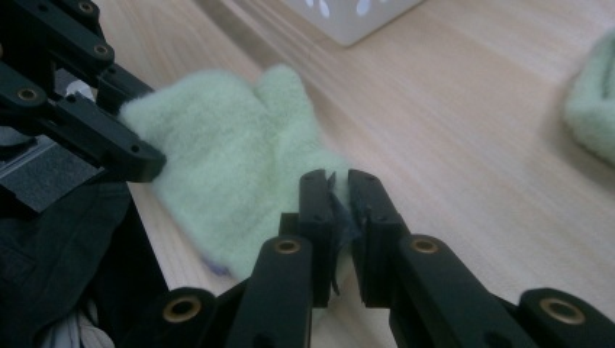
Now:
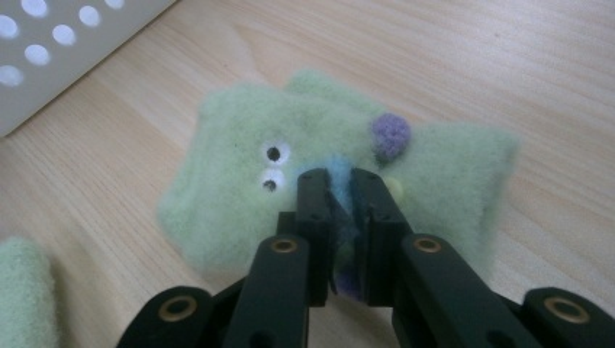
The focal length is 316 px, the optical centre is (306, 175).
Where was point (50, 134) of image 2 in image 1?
[389, 50]
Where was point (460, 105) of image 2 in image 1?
out of view
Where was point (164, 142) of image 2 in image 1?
[518, 69]
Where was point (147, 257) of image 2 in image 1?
[529, 160]
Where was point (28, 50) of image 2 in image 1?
out of view
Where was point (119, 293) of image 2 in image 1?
[508, 185]
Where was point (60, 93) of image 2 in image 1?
[393, 19]
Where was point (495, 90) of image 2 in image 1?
out of view
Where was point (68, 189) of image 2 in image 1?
[423, 94]
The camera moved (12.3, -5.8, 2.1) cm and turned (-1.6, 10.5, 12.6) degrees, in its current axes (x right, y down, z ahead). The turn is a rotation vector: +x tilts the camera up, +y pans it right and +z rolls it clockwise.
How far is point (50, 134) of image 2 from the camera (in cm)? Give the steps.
In image 1: (389, 50)
Lens distortion: small
With the camera's turn undone = (389, 50) rotated by (1.6, -10.5, -12.6) degrees = (301, 34)
Disparity in x = 301 - 50 = 251 px
Pixels from centre = 301 - 306 = -5 px
Depth = (focal length · move right - pixels from centre · move ahead) / disparity = (316 · 12.3 - (-5) · 2.1) / 251 = (3886.8 - (-10.5)) / 251 = 3897.3 / 251 = 15.5 cm
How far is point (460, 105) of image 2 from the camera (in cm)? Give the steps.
In image 1: out of view, so can't triangulate
Depth by eye ≈ 13.2 cm
